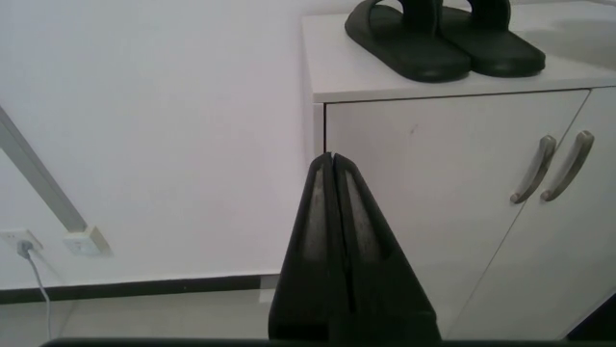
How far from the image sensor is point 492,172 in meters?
0.308

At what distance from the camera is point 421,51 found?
10.61 inches

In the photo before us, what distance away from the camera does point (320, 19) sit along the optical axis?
0.419 metres

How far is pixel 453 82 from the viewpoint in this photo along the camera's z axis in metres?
0.254

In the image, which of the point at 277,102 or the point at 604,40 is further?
the point at 277,102

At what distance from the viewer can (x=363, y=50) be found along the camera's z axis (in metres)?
0.312

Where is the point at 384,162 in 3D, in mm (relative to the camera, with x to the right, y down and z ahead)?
(73, -13, 286)

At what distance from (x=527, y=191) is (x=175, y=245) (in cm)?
67.0

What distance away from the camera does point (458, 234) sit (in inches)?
14.47

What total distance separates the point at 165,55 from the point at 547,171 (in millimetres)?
505

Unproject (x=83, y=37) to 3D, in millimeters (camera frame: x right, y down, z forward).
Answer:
(-313, -198, 443)

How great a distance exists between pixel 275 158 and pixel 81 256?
0.528m

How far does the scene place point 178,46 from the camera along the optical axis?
460 millimetres

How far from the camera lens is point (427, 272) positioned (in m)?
0.415

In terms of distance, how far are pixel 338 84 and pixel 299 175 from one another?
365mm

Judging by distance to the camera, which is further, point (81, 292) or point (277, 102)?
point (81, 292)

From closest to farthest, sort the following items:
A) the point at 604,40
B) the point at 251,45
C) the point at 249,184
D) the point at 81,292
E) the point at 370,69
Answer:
1. the point at 370,69
2. the point at 604,40
3. the point at 251,45
4. the point at 249,184
5. the point at 81,292

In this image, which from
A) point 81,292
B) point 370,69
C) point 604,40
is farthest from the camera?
point 81,292

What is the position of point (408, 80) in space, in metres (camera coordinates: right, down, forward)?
(0.085, -0.079, 0.255)

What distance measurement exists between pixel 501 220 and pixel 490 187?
6.4cm

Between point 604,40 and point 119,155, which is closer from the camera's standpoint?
point 604,40

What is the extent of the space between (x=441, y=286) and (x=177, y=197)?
0.498 metres

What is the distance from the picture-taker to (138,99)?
1.645 feet
